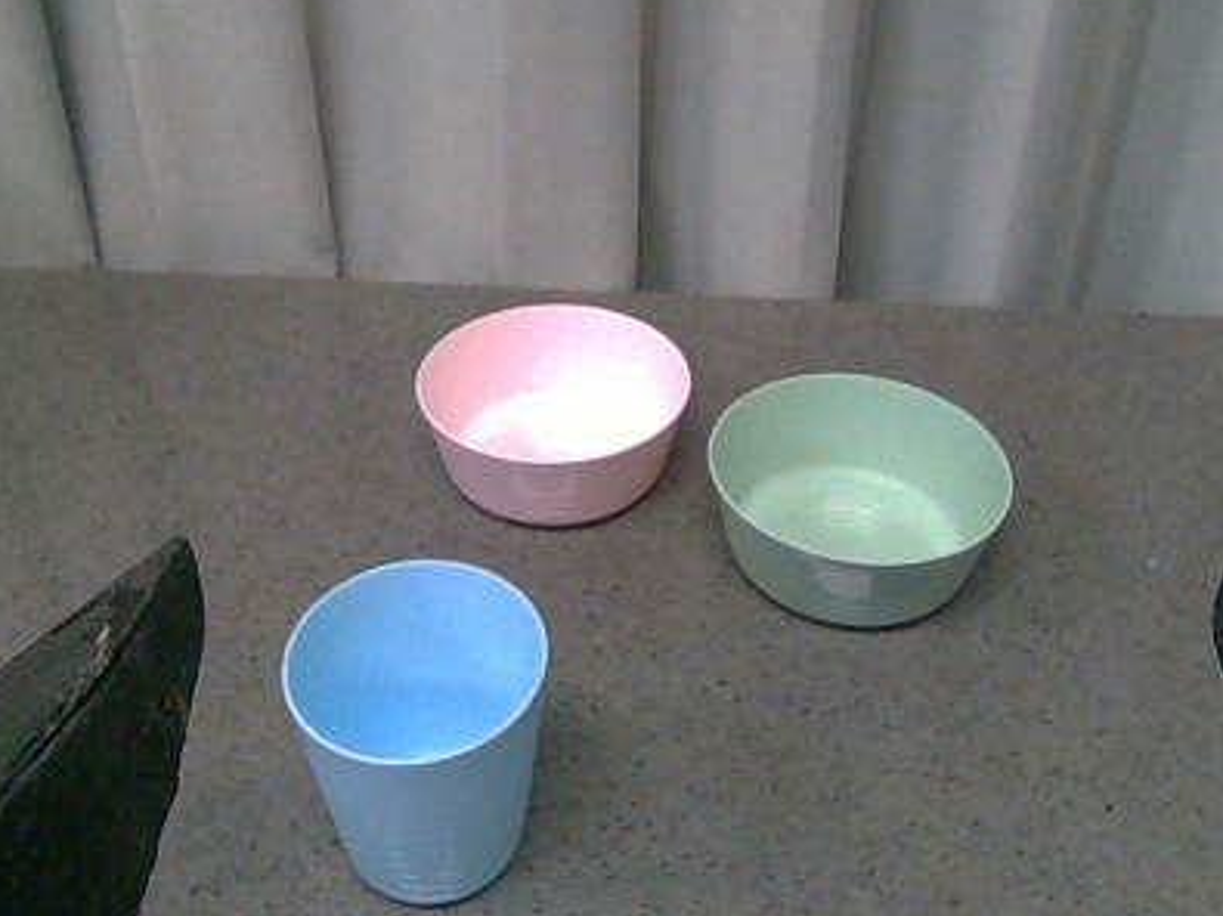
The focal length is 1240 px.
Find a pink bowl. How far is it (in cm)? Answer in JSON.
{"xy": [552, 403], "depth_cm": 59.9}
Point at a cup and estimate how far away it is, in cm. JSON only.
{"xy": [413, 669], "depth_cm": 40.5}
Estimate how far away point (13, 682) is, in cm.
8.0
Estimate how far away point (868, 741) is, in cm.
43.0
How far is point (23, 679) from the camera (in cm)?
8.0
